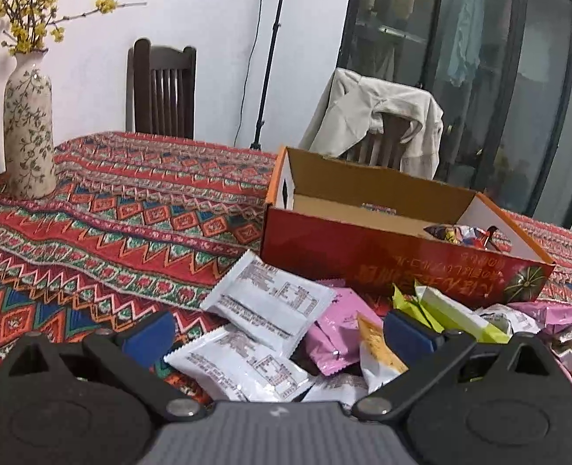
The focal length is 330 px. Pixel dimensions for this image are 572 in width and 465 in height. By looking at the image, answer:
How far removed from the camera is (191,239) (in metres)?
0.326

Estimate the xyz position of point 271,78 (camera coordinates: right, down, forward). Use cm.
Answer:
(-7.8, -84.5, 166.3)

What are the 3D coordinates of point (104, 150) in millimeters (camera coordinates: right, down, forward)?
(-341, -155, 538)

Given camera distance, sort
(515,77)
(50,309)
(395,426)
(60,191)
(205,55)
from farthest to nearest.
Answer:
(515,77) > (205,55) > (60,191) > (50,309) > (395,426)

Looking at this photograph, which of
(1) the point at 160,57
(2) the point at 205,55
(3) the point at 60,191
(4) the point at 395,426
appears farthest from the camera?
(2) the point at 205,55

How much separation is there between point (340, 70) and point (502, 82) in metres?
1.382

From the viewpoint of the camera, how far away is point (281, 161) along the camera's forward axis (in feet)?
1.284

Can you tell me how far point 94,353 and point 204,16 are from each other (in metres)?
1.290

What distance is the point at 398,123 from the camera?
1232mm

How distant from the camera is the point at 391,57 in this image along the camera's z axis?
1.829 metres

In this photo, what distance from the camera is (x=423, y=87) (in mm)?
1781

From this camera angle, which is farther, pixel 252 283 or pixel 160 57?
pixel 160 57

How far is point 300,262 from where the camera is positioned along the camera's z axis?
28.3cm

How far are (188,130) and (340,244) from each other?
976 millimetres

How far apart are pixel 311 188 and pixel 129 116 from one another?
57.5cm

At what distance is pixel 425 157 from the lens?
1.243 m

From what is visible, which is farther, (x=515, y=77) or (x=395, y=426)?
(x=515, y=77)

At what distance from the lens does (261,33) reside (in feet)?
4.962

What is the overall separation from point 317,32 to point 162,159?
4.966 ft

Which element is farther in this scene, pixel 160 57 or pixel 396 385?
pixel 160 57

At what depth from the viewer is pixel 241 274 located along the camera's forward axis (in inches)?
9.94

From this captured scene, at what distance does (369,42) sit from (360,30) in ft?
0.307

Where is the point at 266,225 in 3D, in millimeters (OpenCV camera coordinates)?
(-16, -6, 270)
